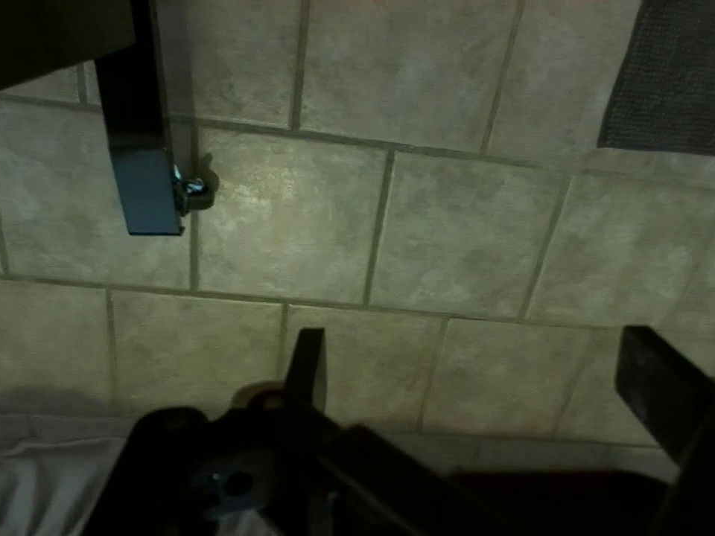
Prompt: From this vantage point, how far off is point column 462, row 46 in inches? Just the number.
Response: 33.3

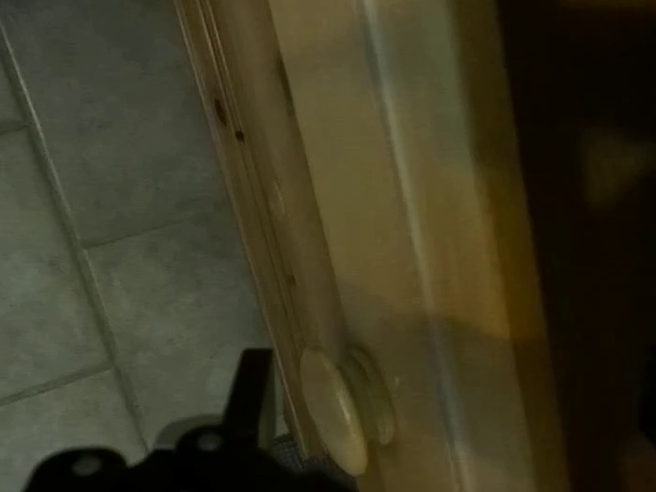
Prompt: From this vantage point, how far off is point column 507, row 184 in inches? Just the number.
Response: 5.8

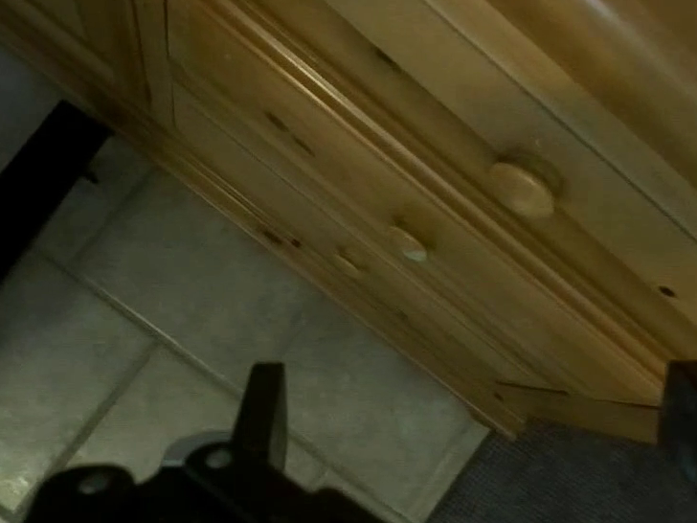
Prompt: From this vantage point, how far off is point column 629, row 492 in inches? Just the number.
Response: 46.1

